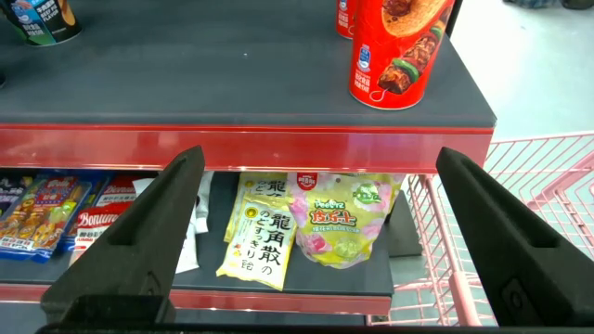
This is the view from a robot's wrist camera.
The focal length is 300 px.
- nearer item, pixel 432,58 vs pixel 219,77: pixel 432,58
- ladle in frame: no
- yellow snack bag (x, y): 261,231
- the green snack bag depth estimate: 514 millimeters
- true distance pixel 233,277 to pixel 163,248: 543 millimeters
